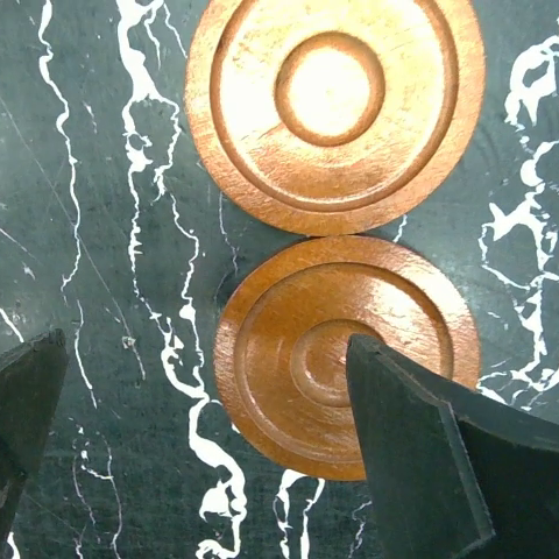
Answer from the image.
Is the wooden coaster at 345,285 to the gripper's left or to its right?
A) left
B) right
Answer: B
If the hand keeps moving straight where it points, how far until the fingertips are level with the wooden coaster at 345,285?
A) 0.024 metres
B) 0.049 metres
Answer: B
